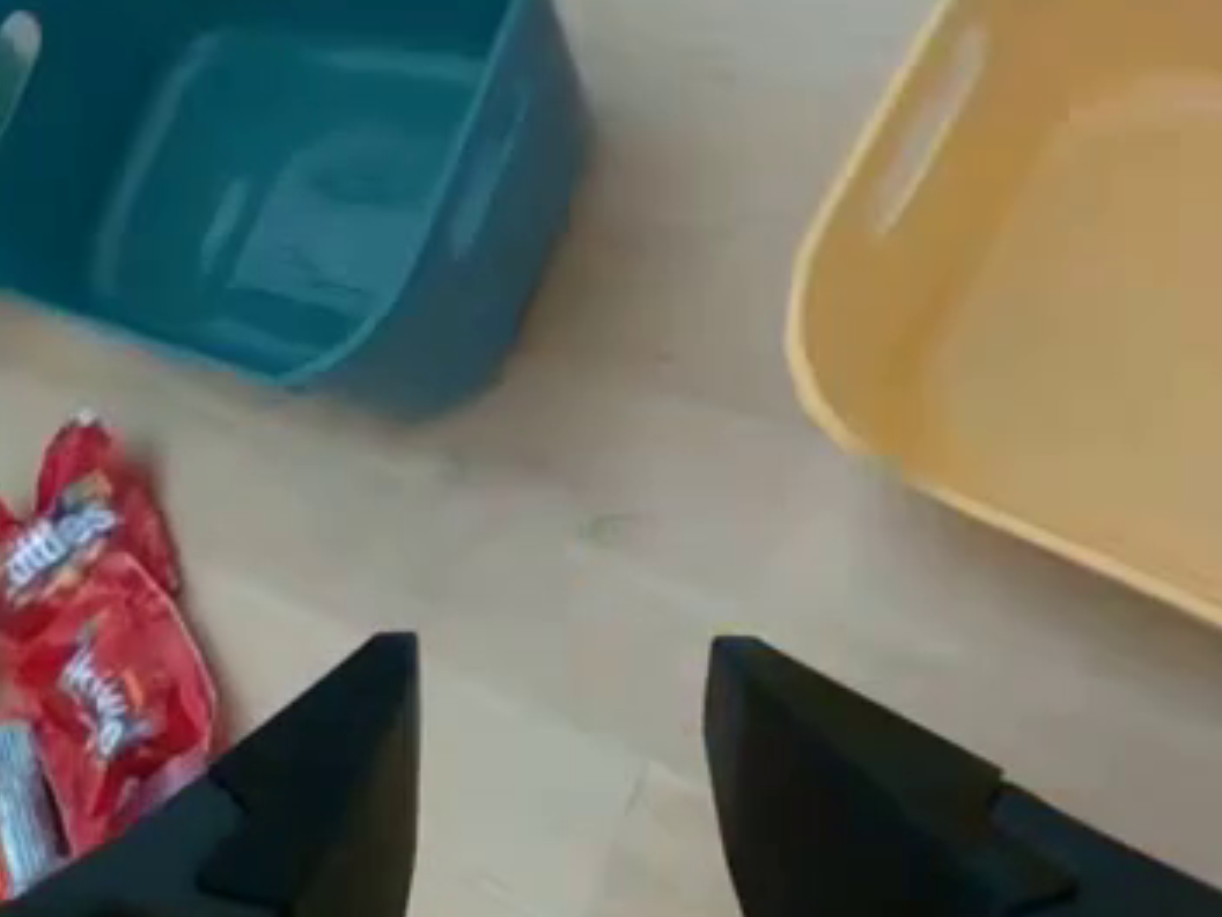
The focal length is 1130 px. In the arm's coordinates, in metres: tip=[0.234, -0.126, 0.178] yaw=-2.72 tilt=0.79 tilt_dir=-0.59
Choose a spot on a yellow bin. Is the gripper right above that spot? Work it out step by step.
Yellow bin: pixel (1189, 258)
Going straight down, the gripper lands at: (883, 751)
Error right in the picture ≈ 0.079 m
Error up in the picture ≈ 0.108 m
Picture right, in the arm's axes = (cos(yaw), sin(yaw)) = (cos(-2.72), sin(-2.72)) = (-0.912, -0.409)
Picture up, in the arm's axes = (-sin(yaw), cos(yaw)) = (0.409, -0.912)
Move = error right · picture right + error up · picture up = 0.079 · (-0.912, -0.409) + 0.108 · (0.409, -0.912) = (-0.028, -0.131) m
Target = tip + move = (0.234, -0.126) + (-0.028, -0.131) = (0.206, -0.257) m
Distance to move = √((-0.028)² + (-0.131)²) = 0.134 m
Lined up (within 0.02 m)? 0.134 ≥ 0.02, so no
